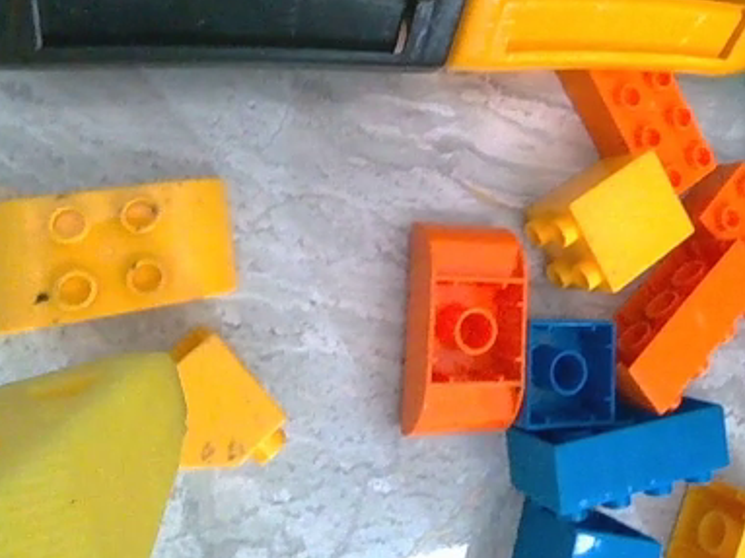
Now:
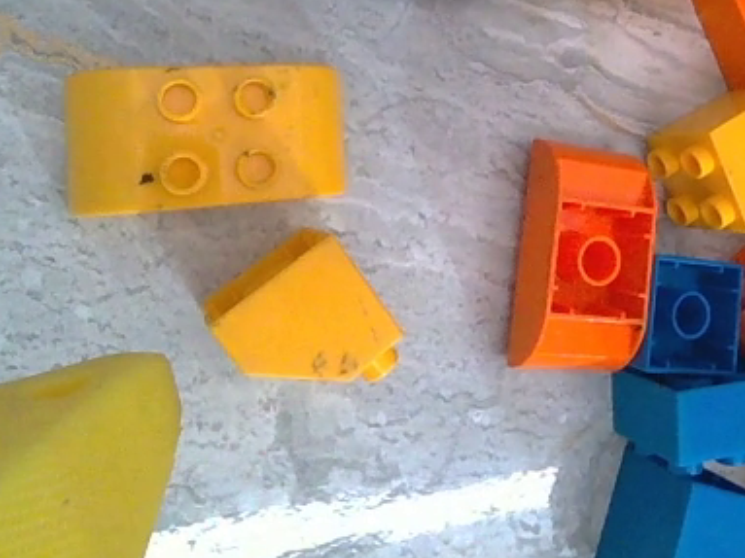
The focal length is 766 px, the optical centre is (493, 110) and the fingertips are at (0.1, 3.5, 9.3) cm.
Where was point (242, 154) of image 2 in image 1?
[130, 266]
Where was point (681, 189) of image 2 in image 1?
[557, 255]
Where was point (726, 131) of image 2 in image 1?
[584, 202]
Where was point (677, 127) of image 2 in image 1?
[548, 199]
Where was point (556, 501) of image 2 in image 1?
[462, 557]
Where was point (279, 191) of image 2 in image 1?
[169, 295]
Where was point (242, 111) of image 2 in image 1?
[128, 228]
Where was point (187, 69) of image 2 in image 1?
[77, 194]
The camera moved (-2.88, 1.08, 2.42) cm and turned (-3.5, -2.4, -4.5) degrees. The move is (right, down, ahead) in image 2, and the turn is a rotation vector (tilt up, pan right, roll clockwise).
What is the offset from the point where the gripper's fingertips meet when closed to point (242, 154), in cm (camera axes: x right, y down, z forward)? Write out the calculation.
Same point in image 1: (130, 266)
Lens distortion: small
Without the rotation = (130, 266) rotated by (3.5, 2.4, 4.5) degrees = (163, 189)
Shift in x = 163 - 242 = -79 px
Pixels from centre = 163 - 493 = -330 px
Depth = (focal length · move right - pixels from centre · move ahead) / shift = (766 · (-2.88) - (-330) · 2.42) / (-79) = (-2206.08 - (-798.6)) / (-79) = -1407.48 / (-79) = 17.8 cm
Right of the camera = (x - centre x) · depth / focal length = (242 - 493) · 17.8 / 766 = -5.8 cm
Down from the camera = (y - centre y) · depth / focal length = (154 - 110) · 17.8 / 766 = 1.0 cm
From the fingertips = (right, down, depth) - fingertips = (-5.8, 1.0, 17.8) - (0.1, 3.5, 9.3) = (-5.9, -2.5, 8.5) cm
Would the fingertips close on that exact spot? no
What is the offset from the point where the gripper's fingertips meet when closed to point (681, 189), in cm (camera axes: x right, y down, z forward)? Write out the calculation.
Same point in image 1: (557, 255)
Lens distortion: small
Without the rotation = (557, 255) rotated by (3.5, 2.4, 4.5) degrees = (579, 213)
Shift in x = 579 - 681 = -102 px
Pixels from centre = 579 - 493 = 86 px
Depth = (focal length · move right - pixels from centre · move ahead) / shift = (766 · (-2.88) - 86 · 2.42) / (-102) = (-2206.08 - 208.12) / (-102) = -2414.2 / (-102) = 23.7 cm
Right of the camera = (x - centre x) · depth / focal length = (681 - 493) · 23.7 / 766 = 5.8 cm
Down from the camera = (y - centre y) · depth / focal length = (189 - 110) · 23.7 / 766 = 2.4 cm
From the fingertips = (right, down, depth) - fingertips = (5.8, 2.4, 23.7) - (0.1, 3.5, 9.3) = (5.7, -1.1, 14.4) cm
Would the fingertips close on that exact spot? no
